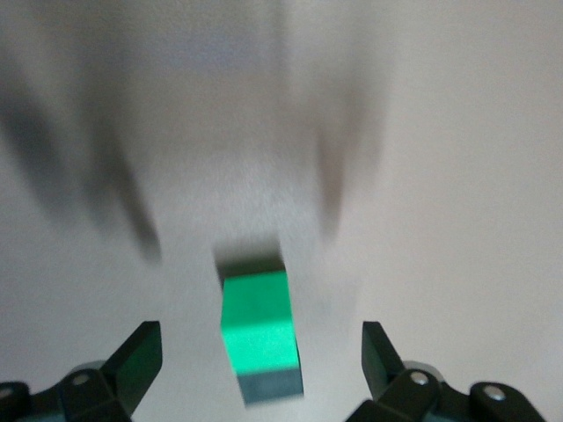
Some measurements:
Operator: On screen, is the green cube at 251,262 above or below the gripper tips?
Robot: above
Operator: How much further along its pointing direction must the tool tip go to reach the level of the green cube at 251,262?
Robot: 2.9 cm
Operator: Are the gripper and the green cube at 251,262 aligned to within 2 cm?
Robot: no
